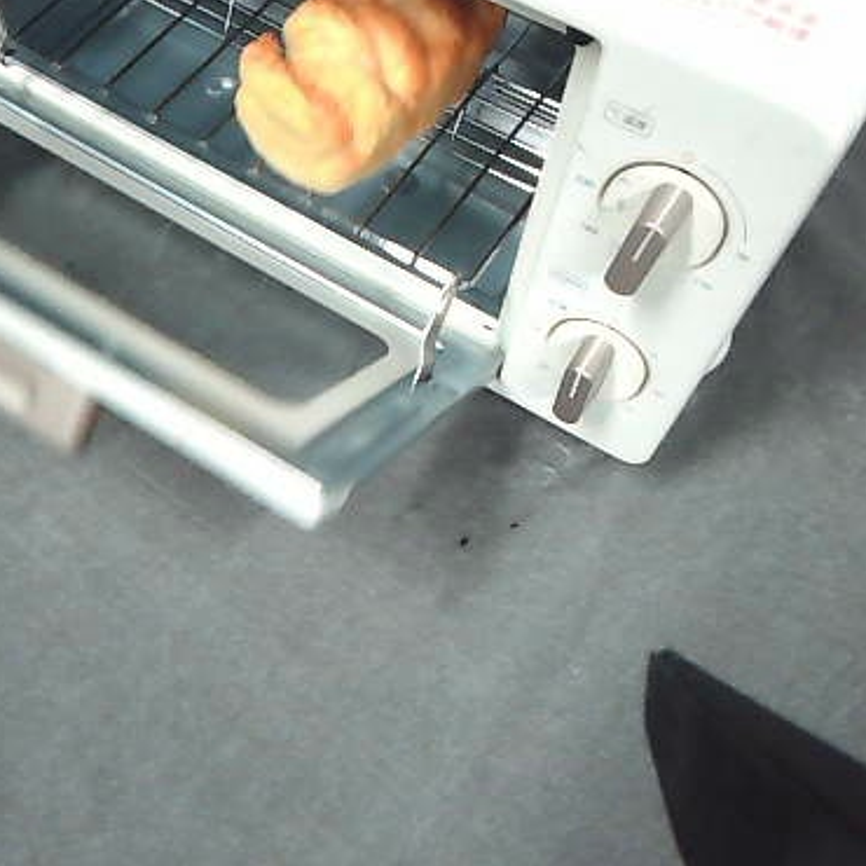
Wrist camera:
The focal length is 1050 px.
<question>How far ahead of your fingertips is the golden-orange bread, counting only the way the gripper faces, in inches? Just the number.</question>
<answer>10.9</answer>
<question>For the gripper to line up with the golden-orange bread, what vertical move in the end effector's frame is needed, in inches? Just the number. Use signs: + is up.</question>
<answer>2.6</answer>
<question>Could you work out how far sideways the hand has to go to line up with the golden-orange bread, in inches? Just the number. Positive means right.</question>
<answer>1.1</answer>
